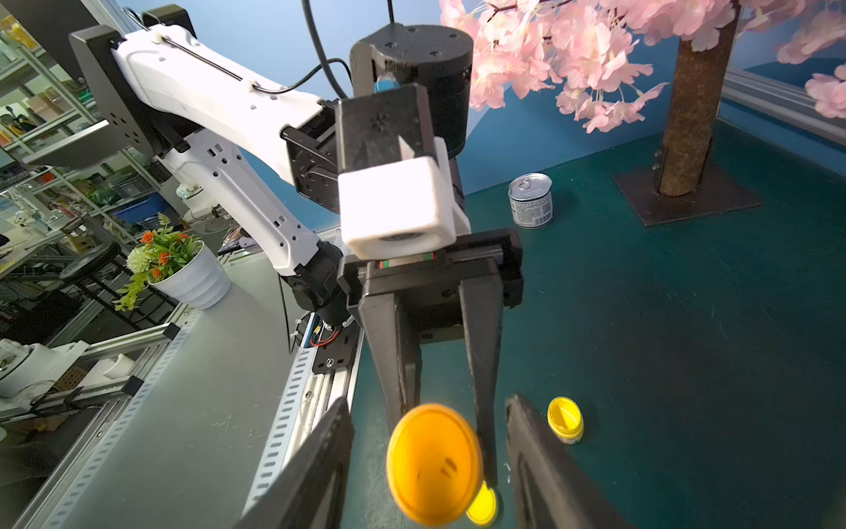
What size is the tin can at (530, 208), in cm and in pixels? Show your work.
True span ≈ 9.8 cm
Endpoints: (529, 174), (532, 228)
Span in pixels = sqrt((532 - 529)^2 + (228 - 174)^2) = 54 px
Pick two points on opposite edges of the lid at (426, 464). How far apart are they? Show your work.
True span ≈ 3.2 cm
Endpoints: (387, 467), (480, 461)
Span in pixels = sqrt((480 - 387)^2 + (467 - 461)^2) = 93 px
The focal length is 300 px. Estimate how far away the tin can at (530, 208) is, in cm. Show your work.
Distance = focal length * true span / span in pixels = 300 * 9.8 / 54 = 54.4 cm
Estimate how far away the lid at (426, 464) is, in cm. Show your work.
Distance = focal length * true span / span in pixels = 300 * 3.2 / 93 = 10.3 cm
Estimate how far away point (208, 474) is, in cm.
43.1
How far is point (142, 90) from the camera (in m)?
0.29
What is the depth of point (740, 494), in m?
0.25
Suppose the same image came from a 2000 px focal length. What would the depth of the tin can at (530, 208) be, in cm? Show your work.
Distance = focal length * true span / span in pixels = 2000 * 9.8 / 54 = 363.0 cm
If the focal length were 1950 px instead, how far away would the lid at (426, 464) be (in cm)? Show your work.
Distance = focal length * true span / span in pixels = 1950 * 3.2 / 93 = 67.1 cm
